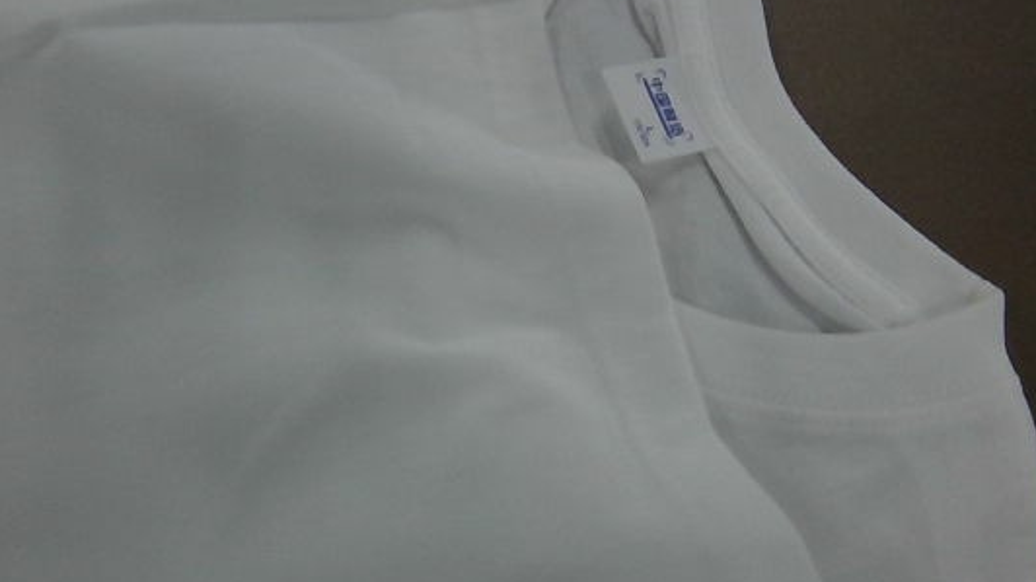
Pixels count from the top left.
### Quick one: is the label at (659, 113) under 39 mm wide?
Yep

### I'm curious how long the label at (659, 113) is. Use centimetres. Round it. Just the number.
3

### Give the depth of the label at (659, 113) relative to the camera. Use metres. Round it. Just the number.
0.25

